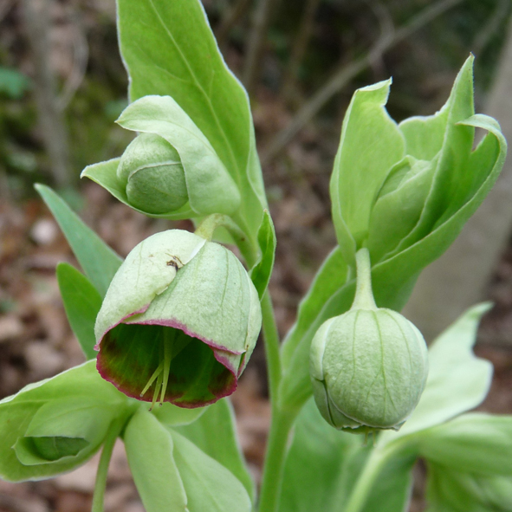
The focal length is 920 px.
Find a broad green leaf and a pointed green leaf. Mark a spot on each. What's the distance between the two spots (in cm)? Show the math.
Broad green leaf: pixel (363, 165), depth ≈ 13.1 cm
Pointed green leaf: pixel (449, 159), depth ≈ 12.2 cm
Gap across the image ≈ 1.0 cm
Depth gap = 13.1 - 12.2 = 0.9 cm
Straight-line distance = √(gap across the image² + depth gap²) = √(1.0² + 0.9²) = 1.3 cm
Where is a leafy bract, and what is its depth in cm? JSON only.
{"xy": [406, 237], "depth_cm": 12.7}
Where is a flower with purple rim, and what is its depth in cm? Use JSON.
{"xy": [178, 321], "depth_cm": 10.4}
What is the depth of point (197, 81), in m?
0.136
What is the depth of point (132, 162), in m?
0.117
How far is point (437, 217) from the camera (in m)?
0.127
